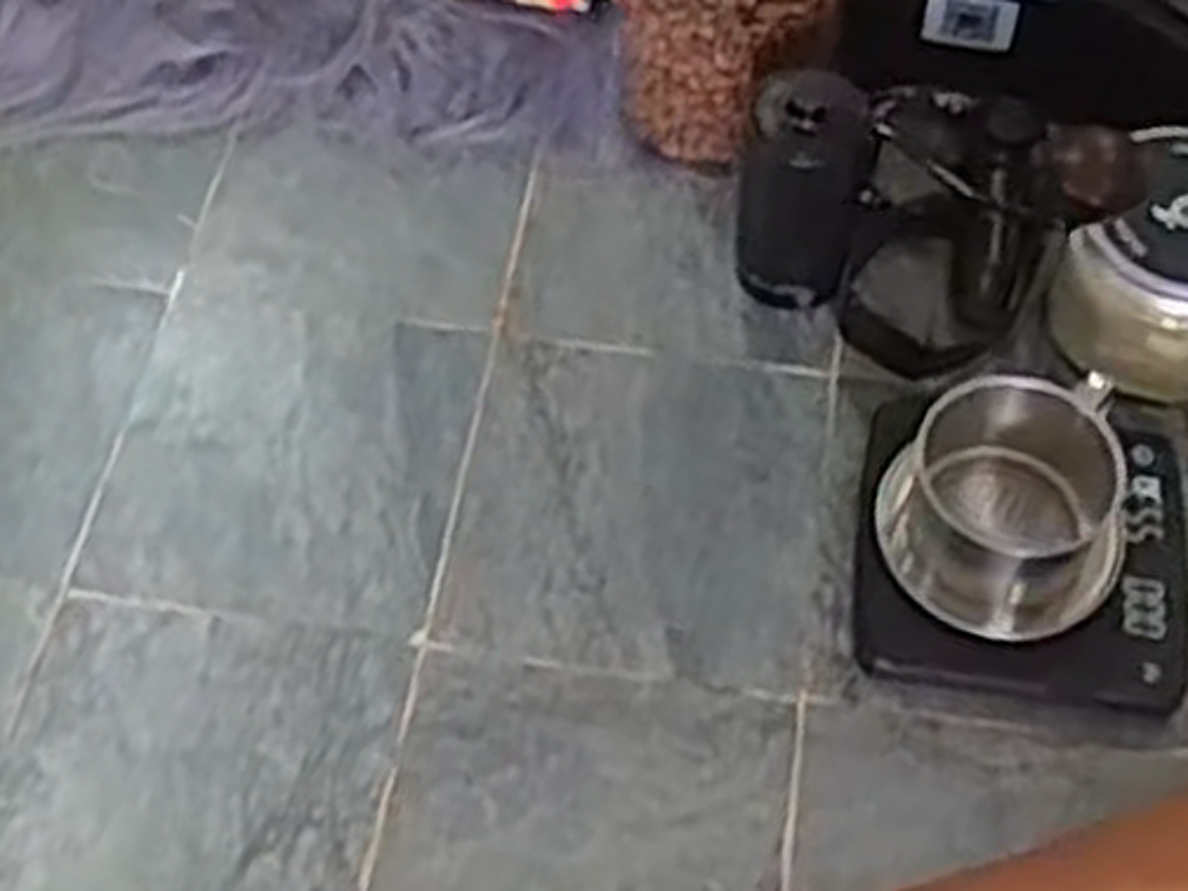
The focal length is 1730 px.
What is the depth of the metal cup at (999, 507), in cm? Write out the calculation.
Edge pixels: (995, 371), (997, 644)
True span: about 10.4 cm
Apparent span = sqrt((997 - 995)^2 + (644 - 371)^2) = 273 px
Depth = focal length * true span / apparent span = 1730 * 10.4 / 273 = 65.9 cm
